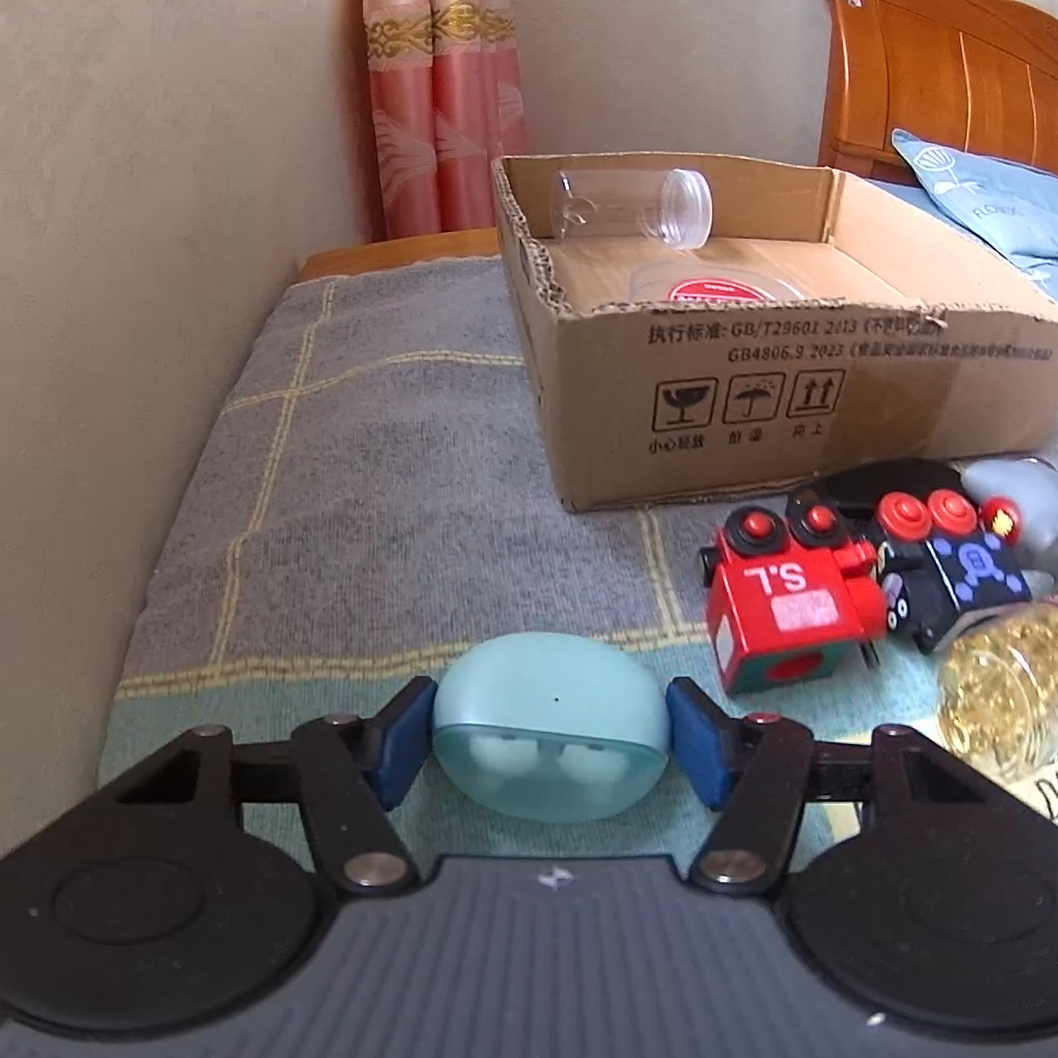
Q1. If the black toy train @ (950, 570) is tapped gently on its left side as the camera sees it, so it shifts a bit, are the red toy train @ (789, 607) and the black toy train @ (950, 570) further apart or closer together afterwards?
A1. further apart

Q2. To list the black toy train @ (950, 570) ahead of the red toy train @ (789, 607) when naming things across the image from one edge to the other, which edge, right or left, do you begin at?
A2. right

